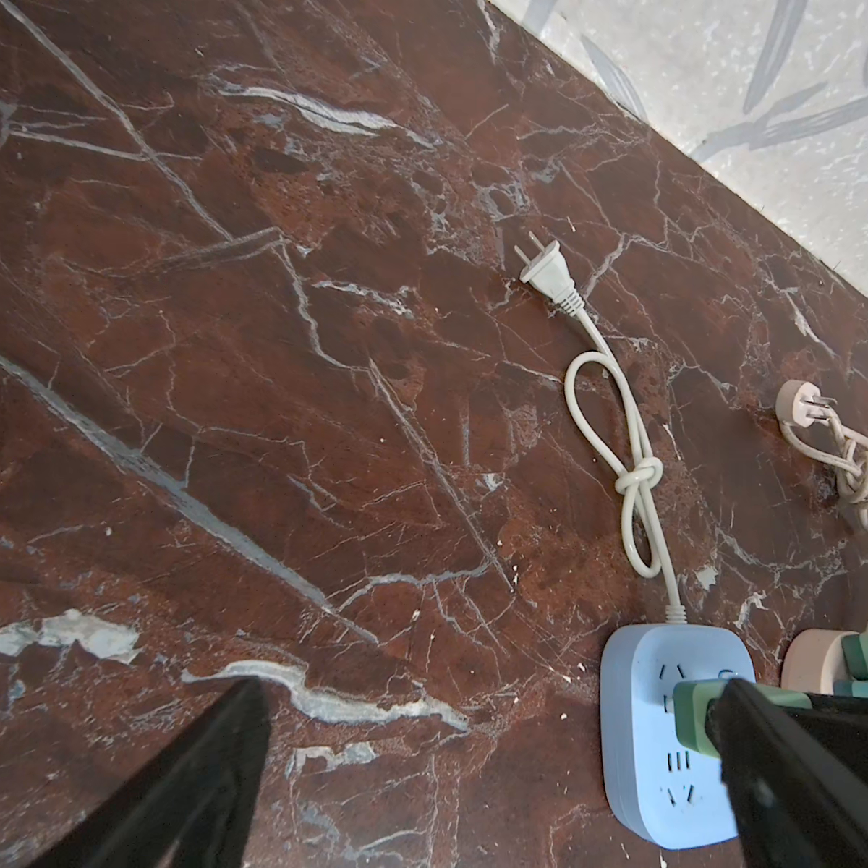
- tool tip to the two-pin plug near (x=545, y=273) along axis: 10.4 inches
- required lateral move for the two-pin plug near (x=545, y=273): right
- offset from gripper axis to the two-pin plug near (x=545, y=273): right: 1.5 inches; up: 1.2 inches
